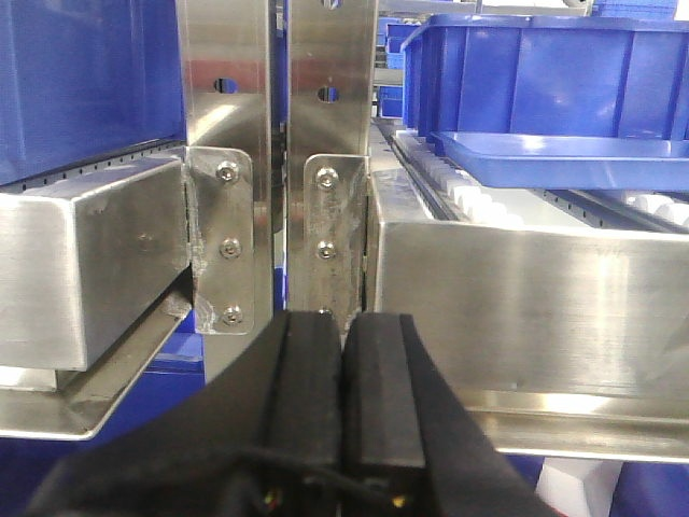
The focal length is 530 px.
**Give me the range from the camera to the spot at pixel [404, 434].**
7.4 cm

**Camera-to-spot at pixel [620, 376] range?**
22.6 cm

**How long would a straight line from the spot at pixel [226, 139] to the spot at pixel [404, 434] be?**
25.0 cm

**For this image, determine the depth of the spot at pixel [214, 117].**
29.2 cm

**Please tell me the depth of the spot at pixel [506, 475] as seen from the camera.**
6.6 cm

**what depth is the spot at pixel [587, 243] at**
20.7 cm

